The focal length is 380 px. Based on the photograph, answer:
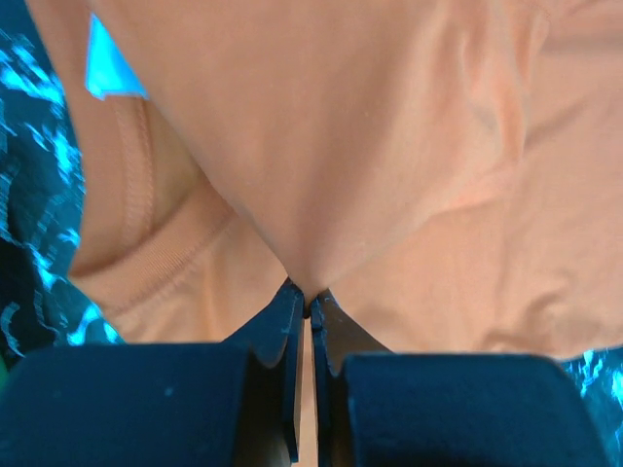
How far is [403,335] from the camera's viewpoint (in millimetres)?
223

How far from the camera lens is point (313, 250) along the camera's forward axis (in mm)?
175

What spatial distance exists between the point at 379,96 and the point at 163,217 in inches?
4.37

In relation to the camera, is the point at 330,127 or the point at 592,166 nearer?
the point at 330,127

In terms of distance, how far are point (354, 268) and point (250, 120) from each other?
0.09 meters

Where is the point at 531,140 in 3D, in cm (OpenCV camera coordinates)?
(12.1, -5.3, 20.8)

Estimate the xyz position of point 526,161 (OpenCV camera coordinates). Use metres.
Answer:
(0.119, -0.042, 0.211)

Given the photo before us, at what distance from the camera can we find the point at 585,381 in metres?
0.28

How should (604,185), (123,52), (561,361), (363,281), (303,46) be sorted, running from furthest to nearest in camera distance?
(561,361) > (604,185) > (363,281) > (303,46) > (123,52)

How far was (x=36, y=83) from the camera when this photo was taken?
145 millimetres

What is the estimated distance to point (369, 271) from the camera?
205mm

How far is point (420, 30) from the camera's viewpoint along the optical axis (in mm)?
167

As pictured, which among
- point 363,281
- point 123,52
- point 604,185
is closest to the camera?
point 123,52

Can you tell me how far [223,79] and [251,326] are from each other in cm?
11.1

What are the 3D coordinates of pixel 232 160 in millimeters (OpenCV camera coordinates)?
(-35, -33, 163)

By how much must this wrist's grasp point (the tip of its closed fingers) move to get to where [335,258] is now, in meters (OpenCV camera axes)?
(0.012, -0.009, 0.030)

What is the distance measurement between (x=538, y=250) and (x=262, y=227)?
0.17 metres

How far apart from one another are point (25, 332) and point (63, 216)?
0.06 m

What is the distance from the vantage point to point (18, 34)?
0.457 feet

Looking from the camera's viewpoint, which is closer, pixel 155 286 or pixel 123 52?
pixel 123 52

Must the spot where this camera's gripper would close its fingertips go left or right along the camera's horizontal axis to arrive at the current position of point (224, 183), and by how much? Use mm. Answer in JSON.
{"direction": "left", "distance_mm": 37}

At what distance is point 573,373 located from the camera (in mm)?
277

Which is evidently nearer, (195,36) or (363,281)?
(195,36)

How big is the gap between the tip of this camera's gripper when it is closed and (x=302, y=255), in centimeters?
2.7

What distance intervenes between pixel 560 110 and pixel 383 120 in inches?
4.35

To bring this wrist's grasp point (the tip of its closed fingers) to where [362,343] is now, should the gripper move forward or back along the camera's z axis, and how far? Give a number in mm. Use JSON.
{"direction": "back", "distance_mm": 67}

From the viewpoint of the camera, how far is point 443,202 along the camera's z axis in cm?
20.1
